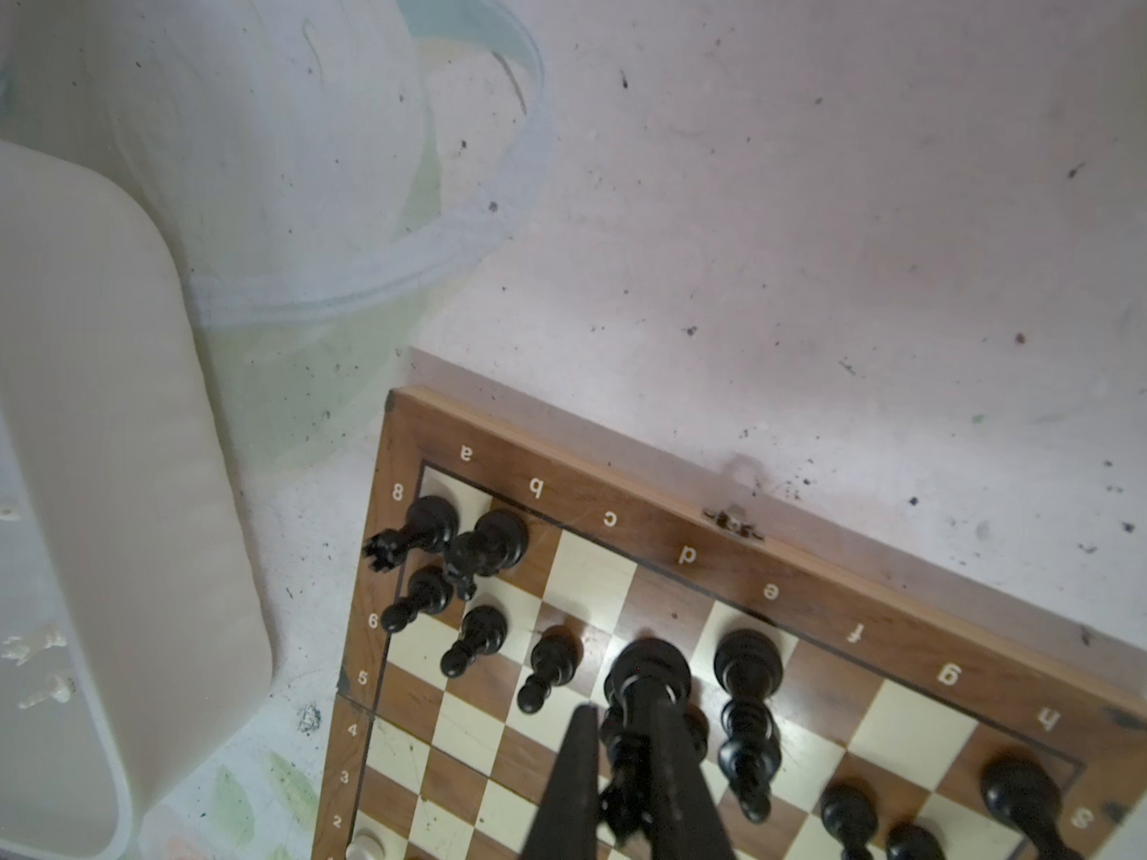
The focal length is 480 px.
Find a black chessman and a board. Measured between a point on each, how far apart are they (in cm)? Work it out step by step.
Black chessman: at (430, 521), depth ≈ 15.3 cm
Board: at (907, 696), depth ≈ 13.6 cm
Offset across the image ≈ 14.8 cm
Depth offset = 15.3 − 13.6 = 1.7 cm
Total distance = √(offset across the image² + depth offset²) = √(14.8² + 1.7²) = 14.9 cm
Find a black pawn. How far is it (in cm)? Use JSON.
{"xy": [482, 625], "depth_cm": 16.0}
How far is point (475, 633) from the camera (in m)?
0.157
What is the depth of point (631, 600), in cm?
15.1
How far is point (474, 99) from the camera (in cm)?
14.6
